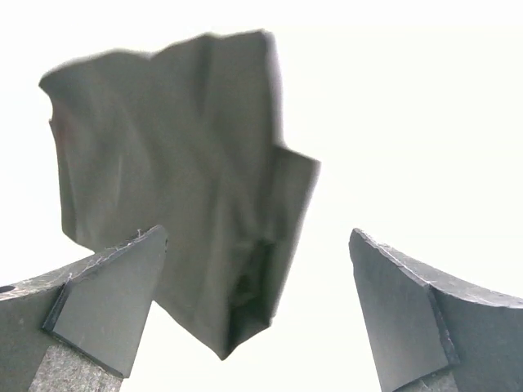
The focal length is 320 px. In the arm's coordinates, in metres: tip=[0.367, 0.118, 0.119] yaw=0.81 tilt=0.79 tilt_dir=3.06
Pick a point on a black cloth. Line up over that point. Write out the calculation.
Black cloth: pixel (167, 139)
Spot straight below the gripper: (336, 187)
Gap right in the image ≈ -0.154 m
Gap up in the image ≈ 0.026 m
Image right, in the arm's axes = (cos(yaw), sin(yaw)) = (cos(0.81), sin(0.81)) = (0.689, 0.724)
Image up, in the arm's axes = (-sin(yaw), cos(yaw)) = (-0.724, 0.689)
Move = gap right × image right + gap up × image up = -0.154 × (0.689, 0.724) + 0.026 × (-0.724, 0.689) = (-0.125, -0.094) m
New position = tip + move = (0.367, 0.118) + (-0.125, -0.094) = (0.242, 0.024) m
Distance to move = √((-0.125)² + (-0.094)²) = 0.156 m
Already lined up (within 0.02 m)? 0.156 ≥ 0.02, so no
